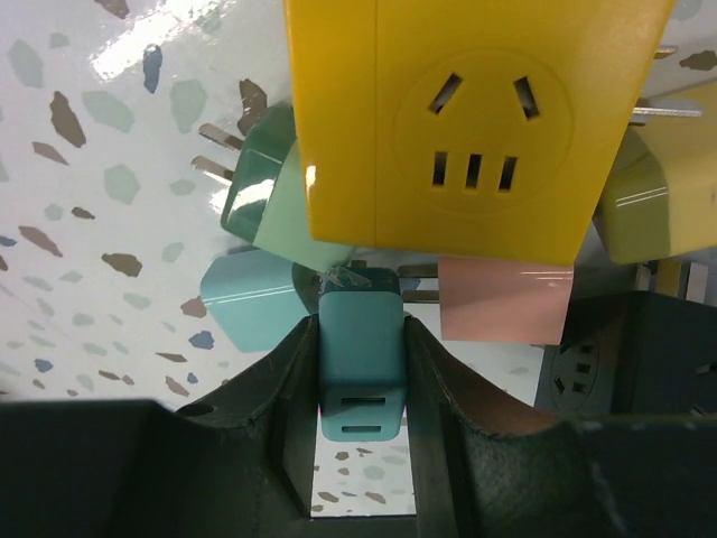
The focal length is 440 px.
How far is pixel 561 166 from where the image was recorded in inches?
3.12

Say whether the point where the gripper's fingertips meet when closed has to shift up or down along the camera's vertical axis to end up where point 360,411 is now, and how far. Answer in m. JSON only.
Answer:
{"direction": "down", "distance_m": 0.023}

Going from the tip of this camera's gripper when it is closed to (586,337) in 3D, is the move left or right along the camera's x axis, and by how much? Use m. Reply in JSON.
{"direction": "right", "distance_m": 0.073}

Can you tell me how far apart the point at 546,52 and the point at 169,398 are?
29.0 cm

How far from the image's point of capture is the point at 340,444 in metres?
0.286

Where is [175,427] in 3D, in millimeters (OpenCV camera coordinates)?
(-18, 14, 41)

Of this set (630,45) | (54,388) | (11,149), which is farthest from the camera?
(54,388)

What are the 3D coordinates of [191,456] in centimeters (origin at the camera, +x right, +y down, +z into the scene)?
(-1.8, 1.9, 4.5)

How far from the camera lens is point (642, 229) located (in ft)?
0.345

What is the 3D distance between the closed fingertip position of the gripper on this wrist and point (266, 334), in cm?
5.0

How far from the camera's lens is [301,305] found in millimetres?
165

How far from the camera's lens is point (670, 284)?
0.473ft

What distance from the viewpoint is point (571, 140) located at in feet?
0.248

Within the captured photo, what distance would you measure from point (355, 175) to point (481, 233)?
29mm

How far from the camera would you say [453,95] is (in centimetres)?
7.4

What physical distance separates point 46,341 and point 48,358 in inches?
0.79

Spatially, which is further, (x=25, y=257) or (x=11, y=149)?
(x=25, y=257)

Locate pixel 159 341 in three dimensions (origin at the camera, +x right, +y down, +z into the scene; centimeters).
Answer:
(-11.5, 3.6, 24.4)

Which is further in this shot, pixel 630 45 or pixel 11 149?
pixel 11 149

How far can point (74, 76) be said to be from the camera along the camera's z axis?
148 millimetres

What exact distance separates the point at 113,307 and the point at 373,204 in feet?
0.644

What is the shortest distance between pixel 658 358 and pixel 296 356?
0.098 meters

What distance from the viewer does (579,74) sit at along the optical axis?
6.9cm

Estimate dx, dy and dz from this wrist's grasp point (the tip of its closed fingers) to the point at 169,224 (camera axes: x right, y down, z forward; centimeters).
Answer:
(-8.2, -3.9, 3.6)

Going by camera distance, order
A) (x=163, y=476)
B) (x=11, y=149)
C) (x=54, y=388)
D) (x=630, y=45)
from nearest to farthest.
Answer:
1. (x=163, y=476)
2. (x=630, y=45)
3. (x=11, y=149)
4. (x=54, y=388)
